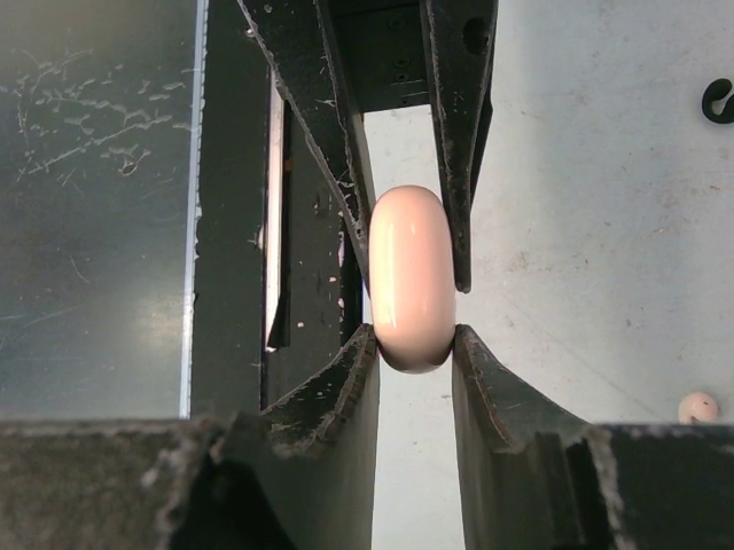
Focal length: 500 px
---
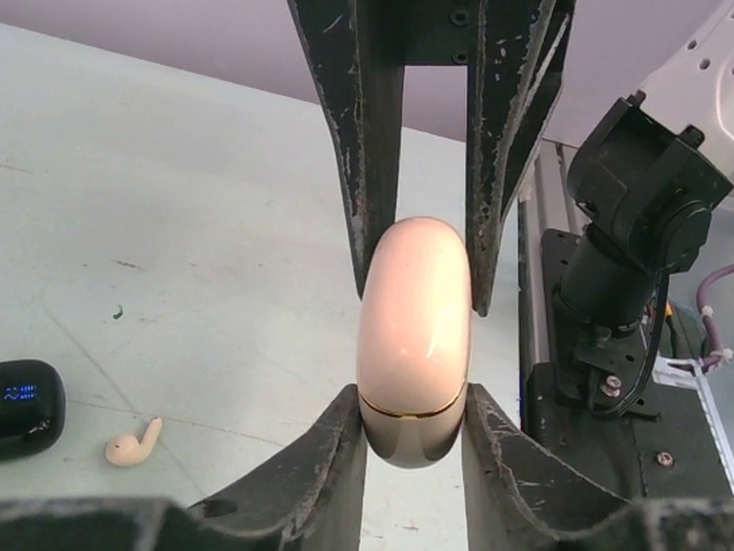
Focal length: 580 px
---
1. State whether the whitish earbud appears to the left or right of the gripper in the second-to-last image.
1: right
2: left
1: right
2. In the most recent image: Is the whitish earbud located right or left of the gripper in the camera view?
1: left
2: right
1: left
